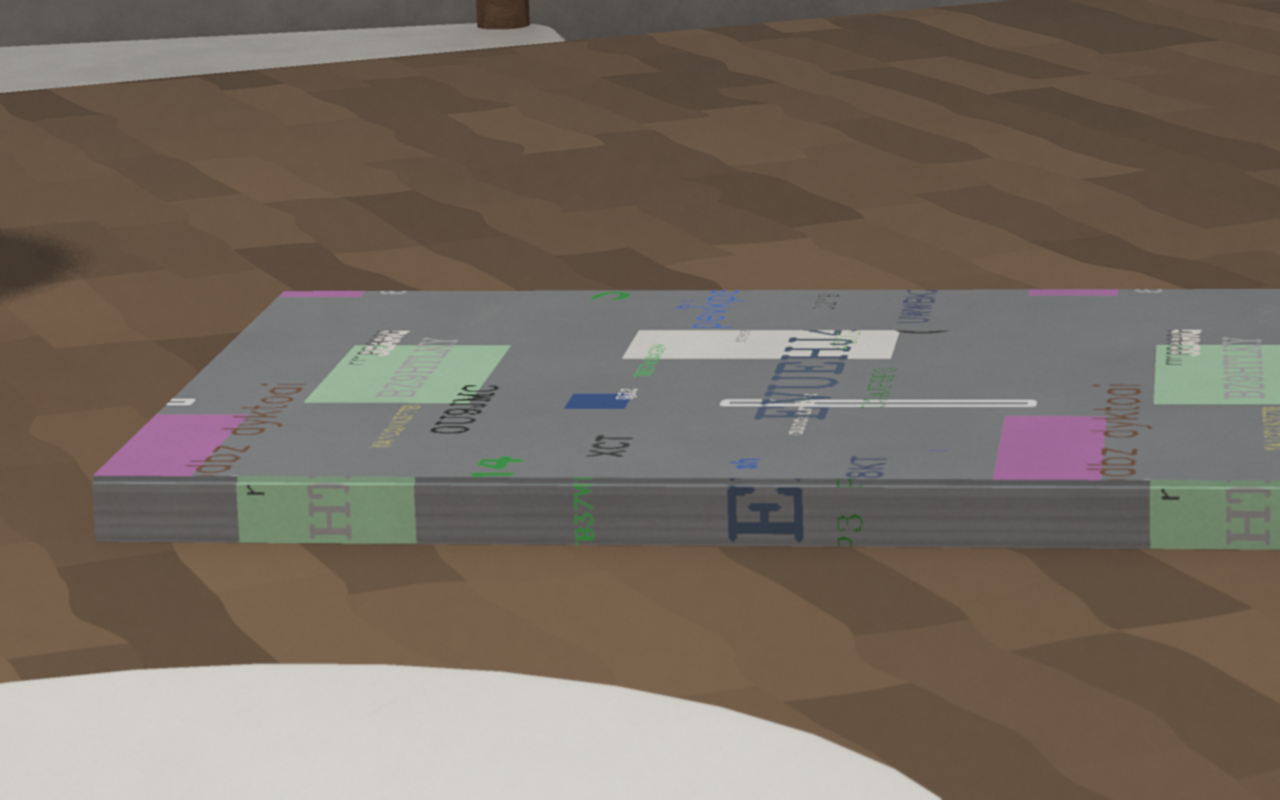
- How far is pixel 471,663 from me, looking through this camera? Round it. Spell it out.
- Twenty-one inches.
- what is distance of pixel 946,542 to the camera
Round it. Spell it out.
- Twenty-three inches.
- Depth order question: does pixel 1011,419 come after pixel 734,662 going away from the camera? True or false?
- True.
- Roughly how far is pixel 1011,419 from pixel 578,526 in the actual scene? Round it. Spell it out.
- Three inches.
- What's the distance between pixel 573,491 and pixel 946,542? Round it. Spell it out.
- Two inches.
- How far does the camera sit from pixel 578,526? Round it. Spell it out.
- Twenty-three inches.
